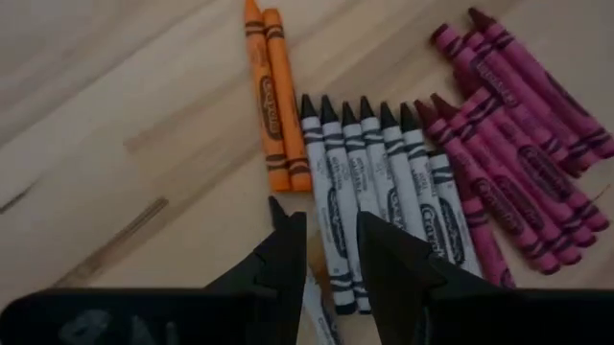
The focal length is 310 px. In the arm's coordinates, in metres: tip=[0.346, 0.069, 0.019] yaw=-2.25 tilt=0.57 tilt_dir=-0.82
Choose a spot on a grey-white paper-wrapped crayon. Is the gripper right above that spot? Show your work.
Grey-white paper-wrapped crayon: at (324, 195)
Where the gripper would land: (330, 231)
Gap right in the image ≈ -0.003 m
Gap up in the image ≈ 0.015 m
Image right, in the arm's axes = (cos(yaw), sin(yaw)) = (cos(-2.25), sin(-2.25)) = (-0.628, -0.778)
Image up, in the arm's axes = (-sin(yaw), cos(yaw)) = (0.778, -0.628)
Move = gap right · image right + gap up · image up = -0.003 · (-0.628, -0.778) + 0.015 · (0.778, -0.628) = (0.014, -0.007) m
Goal = tip + move = (0.346, 0.069) + (0.014, -0.007) = (0.360, 0.062) m
Distance to move = √(0.014² + (-0.007)²) = 0.016 m
Lined up (within 0.02 m)? 0.016 < 0.02, so yes
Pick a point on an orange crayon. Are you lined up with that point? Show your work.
Orange crayon: at (299, 172)
Where the gripper would land: (330, 231)
Gap right in the image ≈ -0.013 m
Gap up in the image ≈ 0.024 m
Image right, in the arm's axes = (cos(yaw), sin(yaw)) = (cos(-2.25), sin(-2.25)) = (-0.628, -0.778)
Image up, in the arm's axes = (-sin(yaw), cos(yaw)) = (0.778, -0.628)
Move = gap right · image right + gap up · image up = -0.013 · (-0.628, -0.778) + 0.024 · (0.778, -0.628) = (0.027, -0.005) m
Goal = tip + move = (0.346, 0.069) + (0.027, -0.005) = (0.373, 0.064) m
Distance to move = √(0.027² + (-0.005)²) = 0.027 m
Lined up (within 0.02 m)? 0.027 ≥ 0.02, so no
